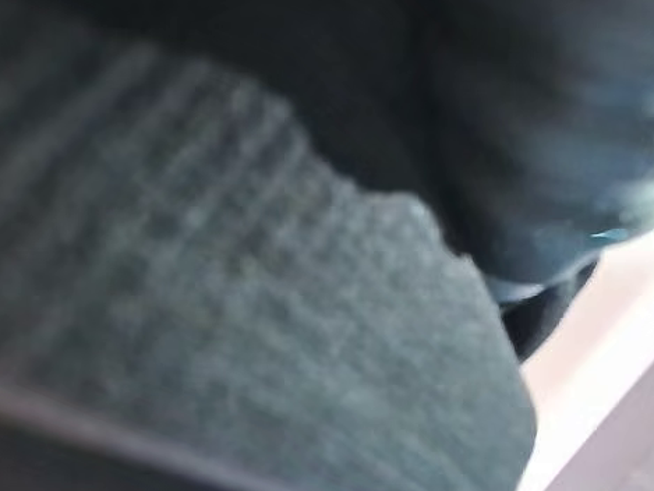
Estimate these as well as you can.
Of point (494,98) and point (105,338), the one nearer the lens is point (105,338).
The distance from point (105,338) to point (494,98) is 6.1 cm.
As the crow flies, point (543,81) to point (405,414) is 5.3 cm.
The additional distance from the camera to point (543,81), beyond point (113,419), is 2.7 cm.
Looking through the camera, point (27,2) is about 5.1 cm away.
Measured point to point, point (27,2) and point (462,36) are 5.2 cm apart.
